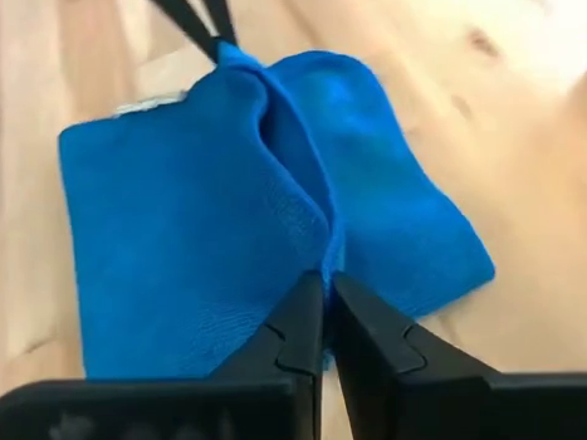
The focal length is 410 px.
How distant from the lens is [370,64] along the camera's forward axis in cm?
21.0

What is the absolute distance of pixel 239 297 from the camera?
15.7 cm

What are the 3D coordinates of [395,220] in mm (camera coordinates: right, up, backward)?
(40, 0, -161)

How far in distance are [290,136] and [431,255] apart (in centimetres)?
7.3

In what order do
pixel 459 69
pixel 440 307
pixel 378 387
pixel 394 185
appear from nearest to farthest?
pixel 378 387, pixel 440 307, pixel 394 185, pixel 459 69

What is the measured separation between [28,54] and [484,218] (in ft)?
0.968

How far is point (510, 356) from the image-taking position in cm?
14.2

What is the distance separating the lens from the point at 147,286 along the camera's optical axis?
0.555 ft

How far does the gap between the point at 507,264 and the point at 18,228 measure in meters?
0.229

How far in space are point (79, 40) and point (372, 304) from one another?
0.902ft

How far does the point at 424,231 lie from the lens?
0.158 meters

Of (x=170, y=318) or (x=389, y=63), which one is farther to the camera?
(x=389, y=63)

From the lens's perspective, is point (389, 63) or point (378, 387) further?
point (389, 63)

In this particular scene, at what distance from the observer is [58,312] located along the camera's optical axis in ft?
0.602

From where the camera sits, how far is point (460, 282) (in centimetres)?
15.1

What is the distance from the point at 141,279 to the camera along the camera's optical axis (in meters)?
0.171

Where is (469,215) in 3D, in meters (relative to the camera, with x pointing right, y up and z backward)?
(0.072, 0.002, -0.166)

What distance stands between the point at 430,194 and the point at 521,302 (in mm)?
52

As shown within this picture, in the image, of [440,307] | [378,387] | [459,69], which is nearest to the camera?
[378,387]

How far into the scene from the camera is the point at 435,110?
19.1 centimetres

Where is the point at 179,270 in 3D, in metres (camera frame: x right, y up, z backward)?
(-0.047, -0.021, -0.169)

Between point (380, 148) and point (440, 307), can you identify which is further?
point (380, 148)

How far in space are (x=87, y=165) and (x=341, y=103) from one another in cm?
12.8
